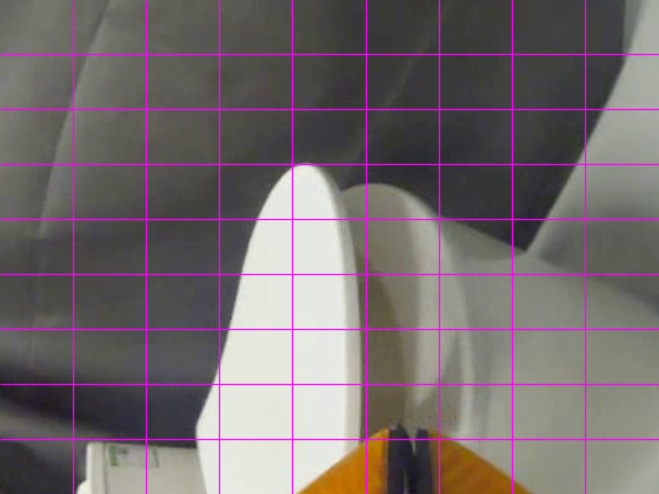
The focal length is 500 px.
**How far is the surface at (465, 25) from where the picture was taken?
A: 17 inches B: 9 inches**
A

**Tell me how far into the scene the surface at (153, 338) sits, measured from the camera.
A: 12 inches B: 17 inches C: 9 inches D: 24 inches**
D

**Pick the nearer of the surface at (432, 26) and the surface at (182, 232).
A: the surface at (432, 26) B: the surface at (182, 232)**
A

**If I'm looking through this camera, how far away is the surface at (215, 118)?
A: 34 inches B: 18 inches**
B

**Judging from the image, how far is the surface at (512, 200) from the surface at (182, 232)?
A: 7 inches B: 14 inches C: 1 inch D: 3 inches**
B

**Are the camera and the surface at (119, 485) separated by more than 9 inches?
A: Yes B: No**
A

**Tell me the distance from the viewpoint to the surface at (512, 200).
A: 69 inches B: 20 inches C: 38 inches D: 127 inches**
B

